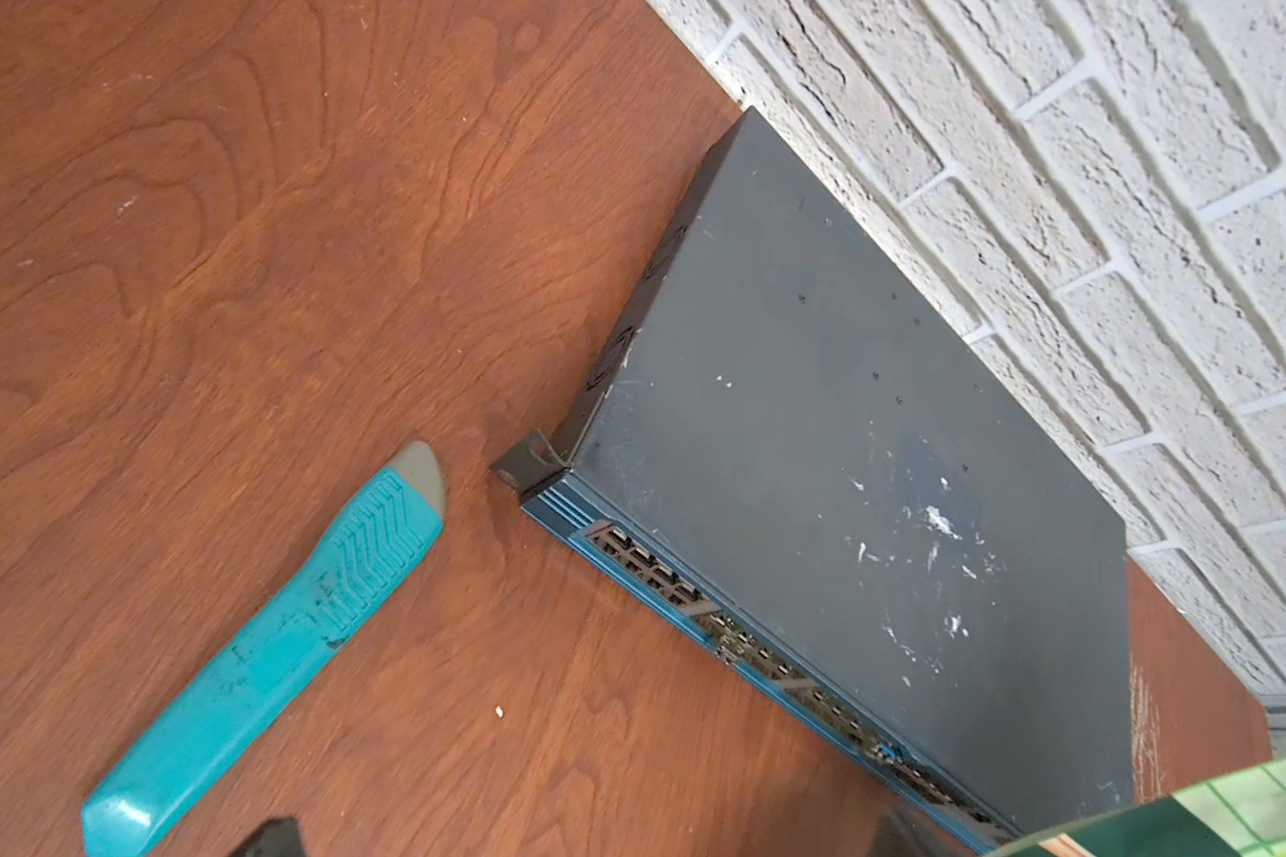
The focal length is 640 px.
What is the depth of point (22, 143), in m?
0.23
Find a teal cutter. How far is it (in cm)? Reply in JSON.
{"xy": [389, 523], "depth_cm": 24.8}
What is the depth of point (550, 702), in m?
0.28
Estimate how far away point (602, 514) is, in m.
0.27
